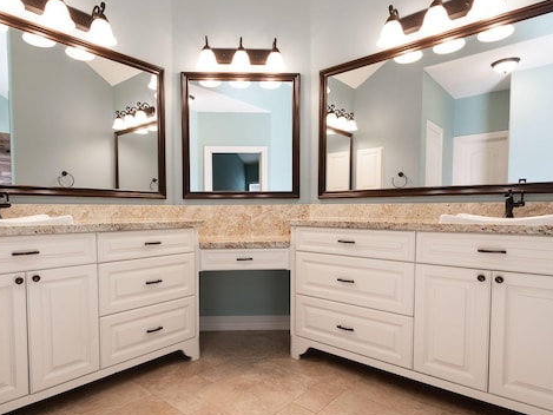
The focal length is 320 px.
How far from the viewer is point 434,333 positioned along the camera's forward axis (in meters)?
1.53

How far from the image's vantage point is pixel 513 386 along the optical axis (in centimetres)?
135

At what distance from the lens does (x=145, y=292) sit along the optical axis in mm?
1691

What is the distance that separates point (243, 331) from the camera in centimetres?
243

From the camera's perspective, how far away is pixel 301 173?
2531 millimetres

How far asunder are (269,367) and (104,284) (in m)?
1.04

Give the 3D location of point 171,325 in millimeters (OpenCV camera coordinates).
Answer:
(-614, 689, 1807)

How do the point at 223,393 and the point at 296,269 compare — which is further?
the point at 296,269

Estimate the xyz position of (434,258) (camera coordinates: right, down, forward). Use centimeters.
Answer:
(72, 24, 154)

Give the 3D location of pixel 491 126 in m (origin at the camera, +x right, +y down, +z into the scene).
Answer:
(1.15, -0.43, 1.86)

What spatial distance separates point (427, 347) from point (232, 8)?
2525 millimetres

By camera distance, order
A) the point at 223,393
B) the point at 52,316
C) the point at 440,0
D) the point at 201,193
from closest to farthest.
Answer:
the point at 52,316, the point at 223,393, the point at 440,0, the point at 201,193

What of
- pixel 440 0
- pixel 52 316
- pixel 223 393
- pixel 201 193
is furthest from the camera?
pixel 201 193

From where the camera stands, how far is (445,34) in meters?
2.00

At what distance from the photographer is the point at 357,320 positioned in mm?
1757

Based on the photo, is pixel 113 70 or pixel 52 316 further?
pixel 113 70

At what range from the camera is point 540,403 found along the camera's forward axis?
1.30 m

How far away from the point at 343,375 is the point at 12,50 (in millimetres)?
2531

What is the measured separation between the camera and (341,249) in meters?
1.81

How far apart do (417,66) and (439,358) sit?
5.55 feet

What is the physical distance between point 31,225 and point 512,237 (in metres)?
1.98

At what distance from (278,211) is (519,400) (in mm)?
1668
